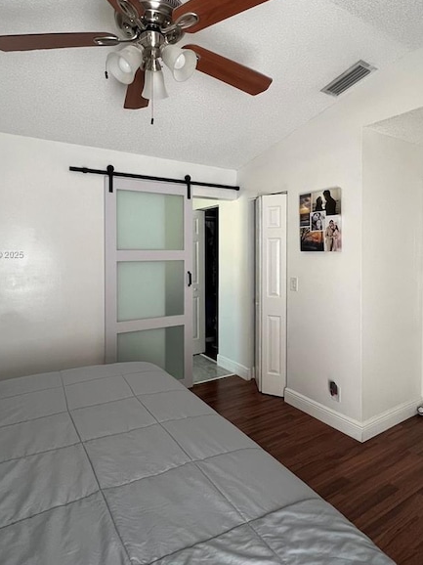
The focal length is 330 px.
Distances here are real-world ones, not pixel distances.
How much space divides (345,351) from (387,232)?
3.42ft

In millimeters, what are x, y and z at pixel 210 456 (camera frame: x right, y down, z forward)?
(-5, 633, 1292)

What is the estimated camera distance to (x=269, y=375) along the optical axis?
139 inches

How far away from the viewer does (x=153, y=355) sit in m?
3.49

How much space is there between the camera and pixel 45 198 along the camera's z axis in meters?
2.75

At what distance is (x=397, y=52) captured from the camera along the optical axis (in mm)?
2169

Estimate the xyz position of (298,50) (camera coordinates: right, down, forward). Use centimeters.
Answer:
(57, -153, 205)

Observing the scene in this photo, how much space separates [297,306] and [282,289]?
0.78 ft

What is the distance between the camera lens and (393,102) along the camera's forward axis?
7.46 feet

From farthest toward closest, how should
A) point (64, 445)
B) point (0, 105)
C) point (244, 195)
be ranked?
point (244, 195)
point (0, 105)
point (64, 445)

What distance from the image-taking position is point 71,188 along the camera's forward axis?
9.37 feet

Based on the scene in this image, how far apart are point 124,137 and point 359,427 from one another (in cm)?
310

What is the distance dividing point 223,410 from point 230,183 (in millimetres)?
2452

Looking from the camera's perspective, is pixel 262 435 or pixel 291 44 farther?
pixel 262 435

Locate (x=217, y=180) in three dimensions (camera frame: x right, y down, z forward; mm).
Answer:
(65, -1196, 3718)

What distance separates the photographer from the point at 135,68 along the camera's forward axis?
1295 millimetres

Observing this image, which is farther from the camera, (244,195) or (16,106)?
(244,195)

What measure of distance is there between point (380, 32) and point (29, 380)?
3.04 metres

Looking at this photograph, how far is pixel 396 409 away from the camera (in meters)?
2.96

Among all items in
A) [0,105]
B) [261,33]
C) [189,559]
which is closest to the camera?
[189,559]

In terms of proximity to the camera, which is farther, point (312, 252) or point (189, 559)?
point (312, 252)

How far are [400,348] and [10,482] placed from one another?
293 cm

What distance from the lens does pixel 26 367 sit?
279 centimetres
